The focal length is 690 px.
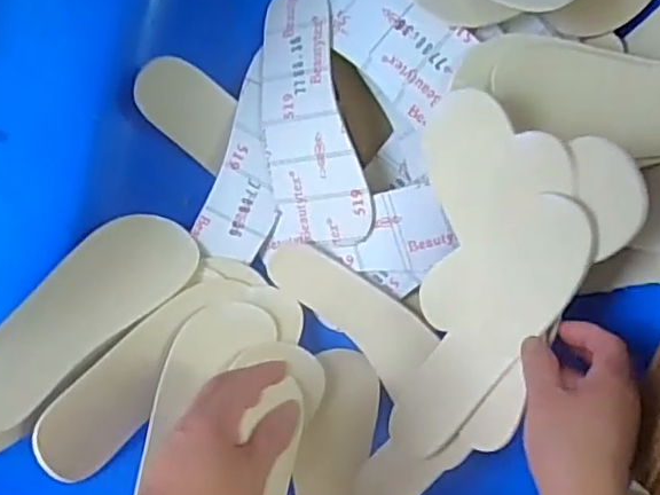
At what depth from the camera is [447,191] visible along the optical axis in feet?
1.760

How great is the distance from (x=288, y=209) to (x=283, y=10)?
0.165 meters

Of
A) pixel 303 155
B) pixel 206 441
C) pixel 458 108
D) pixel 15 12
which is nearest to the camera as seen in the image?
pixel 206 441

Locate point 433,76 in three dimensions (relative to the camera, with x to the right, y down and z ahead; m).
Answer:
(0.079, -0.130, 0.526)

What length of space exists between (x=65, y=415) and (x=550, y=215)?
1.193ft

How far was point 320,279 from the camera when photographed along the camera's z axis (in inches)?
23.81

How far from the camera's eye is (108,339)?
529mm

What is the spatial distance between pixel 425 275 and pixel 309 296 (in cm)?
10.7

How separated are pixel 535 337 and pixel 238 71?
1.039 feet

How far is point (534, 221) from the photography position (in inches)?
18.64

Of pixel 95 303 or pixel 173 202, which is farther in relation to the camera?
pixel 173 202

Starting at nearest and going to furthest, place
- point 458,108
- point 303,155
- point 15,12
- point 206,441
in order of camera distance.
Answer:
point 206,441, point 15,12, point 458,108, point 303,155

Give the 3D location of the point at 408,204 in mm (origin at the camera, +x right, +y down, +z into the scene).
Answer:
(63, -34, 550)

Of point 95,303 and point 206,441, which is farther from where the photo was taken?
point 95,303

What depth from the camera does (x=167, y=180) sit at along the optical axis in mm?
586

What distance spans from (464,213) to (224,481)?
271mm

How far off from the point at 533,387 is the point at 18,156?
384mm

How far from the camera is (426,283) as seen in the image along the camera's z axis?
22.26 inches

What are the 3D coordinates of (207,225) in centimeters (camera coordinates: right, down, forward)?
(-10.3, -1.9, 58.3)

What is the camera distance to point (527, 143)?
0.472 m

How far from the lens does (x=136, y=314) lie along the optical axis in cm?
54.6

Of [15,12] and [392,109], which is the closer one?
[15,12]

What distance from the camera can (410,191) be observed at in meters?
0.547
